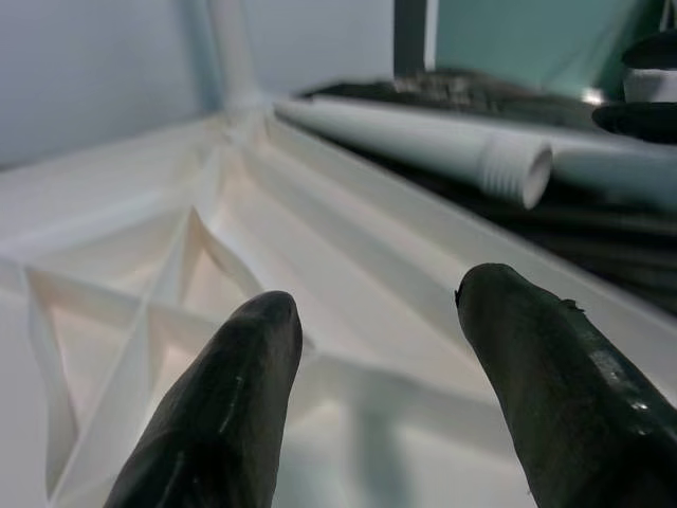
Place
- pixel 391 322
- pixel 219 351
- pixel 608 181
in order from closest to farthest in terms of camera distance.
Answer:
pixel 219 351, pixel 391 322, pixel 608 181

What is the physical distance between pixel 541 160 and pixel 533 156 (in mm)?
15

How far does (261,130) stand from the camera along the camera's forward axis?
16.43 inches

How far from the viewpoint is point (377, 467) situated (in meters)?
0.17

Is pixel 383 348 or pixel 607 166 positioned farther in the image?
pixel 607 166

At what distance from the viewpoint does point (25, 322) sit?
233mm

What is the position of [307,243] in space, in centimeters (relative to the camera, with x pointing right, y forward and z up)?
(-2.5, 28.4, 0.9)

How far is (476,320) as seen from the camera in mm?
98

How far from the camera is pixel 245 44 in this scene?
421 mm

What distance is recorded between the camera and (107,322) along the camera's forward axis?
230mm

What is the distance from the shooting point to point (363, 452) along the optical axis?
0.17 meters

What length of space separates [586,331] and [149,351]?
7.84 inches

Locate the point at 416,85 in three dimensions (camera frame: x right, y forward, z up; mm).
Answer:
(98, 594, 239)

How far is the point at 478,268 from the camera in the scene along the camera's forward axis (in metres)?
0.10

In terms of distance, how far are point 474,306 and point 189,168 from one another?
1.123 feet

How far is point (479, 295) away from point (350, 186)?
22.5cm

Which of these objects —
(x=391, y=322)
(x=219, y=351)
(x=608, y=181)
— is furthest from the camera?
(x=608, y=181)

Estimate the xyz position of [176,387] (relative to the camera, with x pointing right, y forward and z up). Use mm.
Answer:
(-27, 68, -21)

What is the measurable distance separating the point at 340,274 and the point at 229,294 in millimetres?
65

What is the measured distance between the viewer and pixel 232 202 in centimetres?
33.9

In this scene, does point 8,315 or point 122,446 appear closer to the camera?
point 122,446

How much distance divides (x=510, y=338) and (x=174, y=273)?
220 millimetres

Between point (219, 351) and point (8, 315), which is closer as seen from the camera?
point (219, 351)
